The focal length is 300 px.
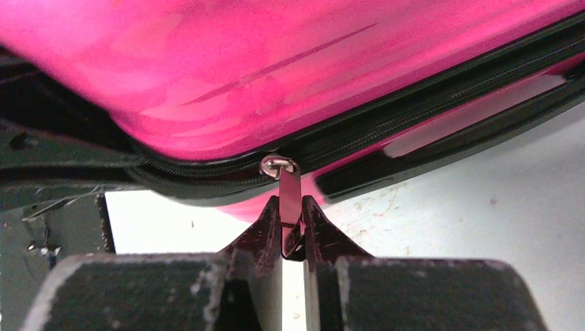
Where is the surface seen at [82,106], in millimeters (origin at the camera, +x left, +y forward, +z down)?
(96, 132, -27)

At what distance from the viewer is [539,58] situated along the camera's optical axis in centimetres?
13.2

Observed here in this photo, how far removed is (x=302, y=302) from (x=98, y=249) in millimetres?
208

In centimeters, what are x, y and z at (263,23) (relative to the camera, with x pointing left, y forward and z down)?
(1.0, 9.5, -4.6)

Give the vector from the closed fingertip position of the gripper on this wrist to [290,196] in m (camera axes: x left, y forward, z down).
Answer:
(0.001, -0.024, -0.005)

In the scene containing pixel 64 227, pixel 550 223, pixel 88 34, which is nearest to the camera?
pixel 88 34

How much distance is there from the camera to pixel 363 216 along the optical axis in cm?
24.9

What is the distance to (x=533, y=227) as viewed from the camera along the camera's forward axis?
0.220 meters

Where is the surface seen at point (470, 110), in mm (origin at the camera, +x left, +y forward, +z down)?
(-94, 157, -30)

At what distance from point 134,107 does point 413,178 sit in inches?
8.48

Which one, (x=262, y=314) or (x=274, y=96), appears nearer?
(x=262, y=314)

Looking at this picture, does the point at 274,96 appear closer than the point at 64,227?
Yes

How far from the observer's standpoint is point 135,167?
0.514 feet

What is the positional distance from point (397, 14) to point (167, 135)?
0.100 m

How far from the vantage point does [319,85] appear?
11.9cm

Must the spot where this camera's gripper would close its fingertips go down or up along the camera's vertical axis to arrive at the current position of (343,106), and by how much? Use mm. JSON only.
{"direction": "up", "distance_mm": 44}

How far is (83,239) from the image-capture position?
0.296 m

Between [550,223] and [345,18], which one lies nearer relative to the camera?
[345,18]

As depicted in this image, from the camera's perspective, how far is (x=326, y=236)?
9.1cm

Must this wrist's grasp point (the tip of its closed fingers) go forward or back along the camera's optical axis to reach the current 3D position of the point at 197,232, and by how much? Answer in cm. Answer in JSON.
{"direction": "forward", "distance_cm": 12.6}

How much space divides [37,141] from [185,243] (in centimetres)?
17.3

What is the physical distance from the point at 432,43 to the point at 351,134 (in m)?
0.048

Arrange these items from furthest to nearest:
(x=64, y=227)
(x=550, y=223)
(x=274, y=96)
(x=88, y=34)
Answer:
(x=64, y=227) → (x=550, y=223) → (x=274, y=96) → (x=88, y=34)

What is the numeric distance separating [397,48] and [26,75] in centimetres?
15.5

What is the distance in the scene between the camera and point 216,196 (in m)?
0.149

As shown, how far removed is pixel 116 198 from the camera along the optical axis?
0.306 meters

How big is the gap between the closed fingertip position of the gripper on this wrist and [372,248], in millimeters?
120
